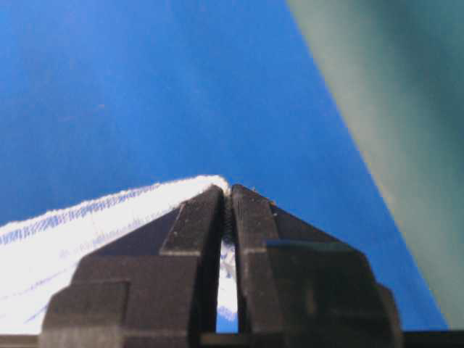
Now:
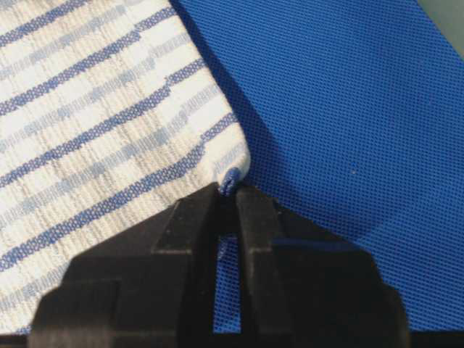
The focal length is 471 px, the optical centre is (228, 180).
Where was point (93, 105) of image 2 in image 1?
[171, 183]
